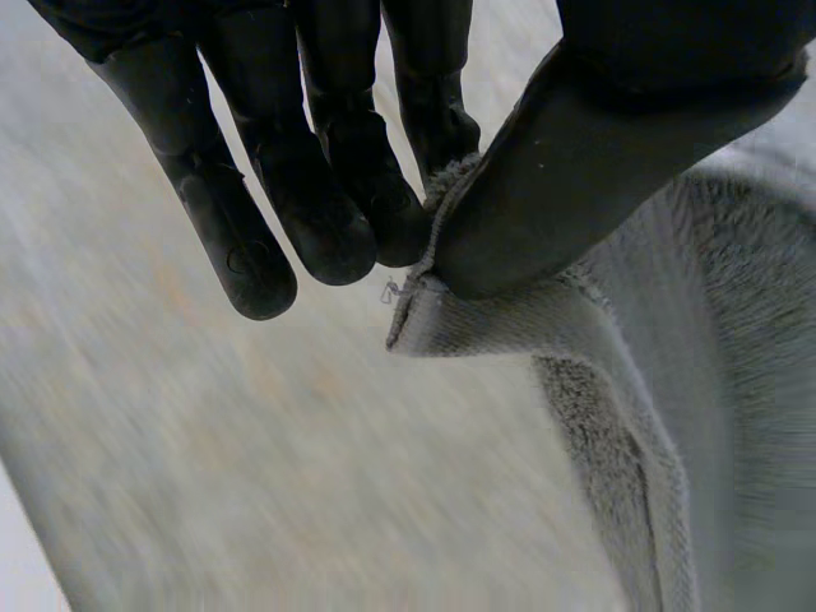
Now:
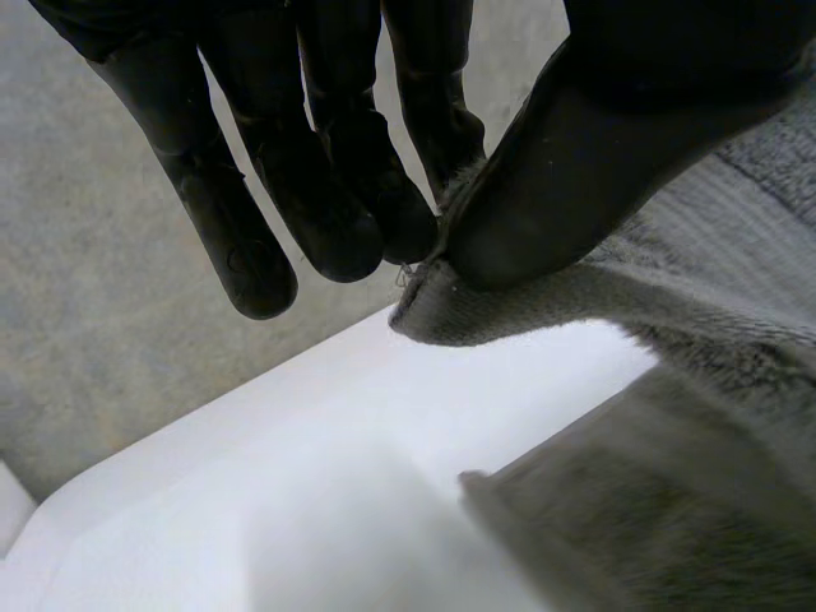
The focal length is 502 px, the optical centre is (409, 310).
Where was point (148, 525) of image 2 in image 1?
out of view
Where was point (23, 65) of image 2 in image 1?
[248, 469]
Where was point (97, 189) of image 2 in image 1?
[302, 568]
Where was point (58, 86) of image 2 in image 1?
[272, 480]
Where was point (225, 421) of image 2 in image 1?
out of view
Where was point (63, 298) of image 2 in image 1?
out of view
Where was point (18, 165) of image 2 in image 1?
[240, 557]
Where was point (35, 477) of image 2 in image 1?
out of view
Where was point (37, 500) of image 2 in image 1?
out of view
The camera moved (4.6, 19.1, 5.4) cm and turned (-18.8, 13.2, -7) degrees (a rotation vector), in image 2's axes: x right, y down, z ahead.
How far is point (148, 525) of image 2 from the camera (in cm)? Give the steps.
Match in image 1: out of view, so can't triangulate
Depth ≈ 36.0 cm
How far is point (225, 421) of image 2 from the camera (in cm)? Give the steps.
Match in image 1: out of view, so can't triangulate
Depth ≈ 48.1 cm
